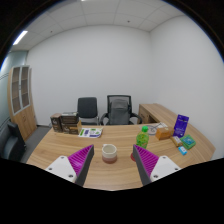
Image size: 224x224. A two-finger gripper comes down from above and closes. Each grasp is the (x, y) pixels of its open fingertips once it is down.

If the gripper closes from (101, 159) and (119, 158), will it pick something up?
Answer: No

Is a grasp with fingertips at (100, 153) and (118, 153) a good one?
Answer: Yes

